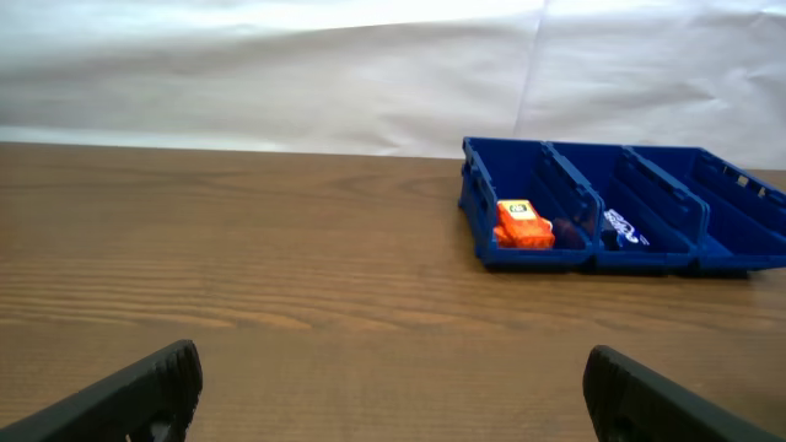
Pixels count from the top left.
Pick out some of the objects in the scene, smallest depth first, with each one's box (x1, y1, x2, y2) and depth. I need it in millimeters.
1. orange snack package: [495, 200, 555, 248], 376 mm
2. dark blue snack package: [602, 209, 650, 250], 385 mm
3. blue plastic bin: [632, 146, 786, 271], 396 mm
4. blue plastic bin: [549, 142, 706, 271], 404 mm
5. blue plastic bin: [459, 138, 599, 268], 474 mm

